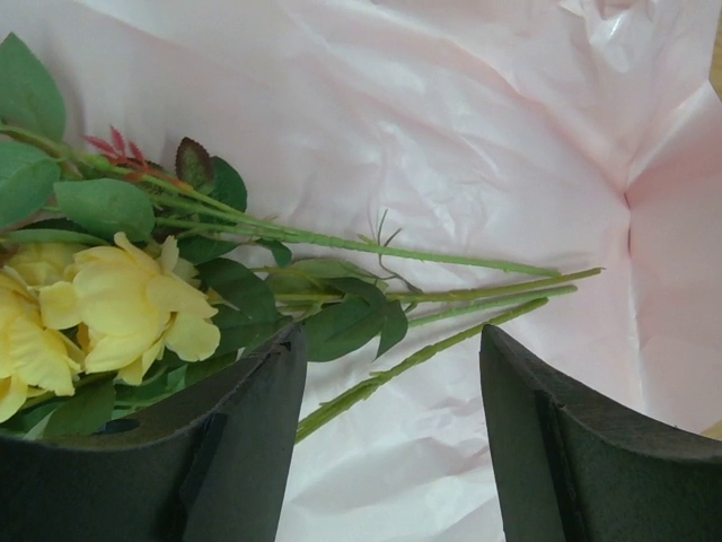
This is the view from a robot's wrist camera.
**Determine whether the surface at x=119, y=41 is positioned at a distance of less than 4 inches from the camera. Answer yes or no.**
No

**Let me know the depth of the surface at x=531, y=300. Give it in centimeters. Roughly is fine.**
38 centimeters

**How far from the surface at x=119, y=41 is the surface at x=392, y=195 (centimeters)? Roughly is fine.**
17 centimeters

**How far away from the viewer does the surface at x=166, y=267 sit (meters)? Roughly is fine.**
0.20 meters

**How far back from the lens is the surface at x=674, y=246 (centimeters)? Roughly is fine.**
38 centimeters

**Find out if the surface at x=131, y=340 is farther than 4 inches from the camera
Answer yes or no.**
Yes

